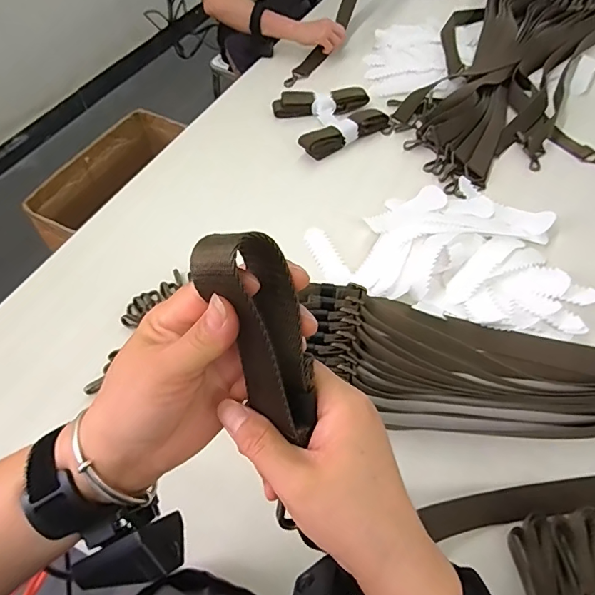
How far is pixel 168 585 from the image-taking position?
0.426m

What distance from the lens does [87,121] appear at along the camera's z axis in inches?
90.96

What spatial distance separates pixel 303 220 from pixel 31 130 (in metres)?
1.977

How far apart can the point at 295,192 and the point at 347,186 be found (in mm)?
99

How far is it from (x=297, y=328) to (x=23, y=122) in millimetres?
2414

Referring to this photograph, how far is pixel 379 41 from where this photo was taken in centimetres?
112.2

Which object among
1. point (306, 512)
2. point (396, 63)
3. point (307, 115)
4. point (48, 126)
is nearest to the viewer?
point (306, 512)

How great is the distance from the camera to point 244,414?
0.791 feet

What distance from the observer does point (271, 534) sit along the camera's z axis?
0.490 meters

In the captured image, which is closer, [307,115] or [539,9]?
[307,115]

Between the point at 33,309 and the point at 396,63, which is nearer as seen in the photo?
the point at 33,309

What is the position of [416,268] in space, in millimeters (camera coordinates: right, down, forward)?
(179, -44, 695)

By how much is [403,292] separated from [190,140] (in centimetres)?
52.5

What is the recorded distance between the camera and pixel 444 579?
21.4 centimetres

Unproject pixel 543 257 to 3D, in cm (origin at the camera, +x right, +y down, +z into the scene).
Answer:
(39.0, -6.3, 73.1)

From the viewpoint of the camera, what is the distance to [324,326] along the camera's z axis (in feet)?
2.030

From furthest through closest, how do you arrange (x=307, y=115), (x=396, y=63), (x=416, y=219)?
(x=396, y=63), (x=307, y=115), (x=416, y=219)

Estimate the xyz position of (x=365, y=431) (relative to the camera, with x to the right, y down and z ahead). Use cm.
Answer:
(3.4, 6.7, 22.9)

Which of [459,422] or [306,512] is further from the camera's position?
[459,422]

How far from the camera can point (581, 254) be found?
75.7 centimetres

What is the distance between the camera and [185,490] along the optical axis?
0.521m

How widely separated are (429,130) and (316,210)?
288 millimetres

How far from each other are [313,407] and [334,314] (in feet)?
1.274
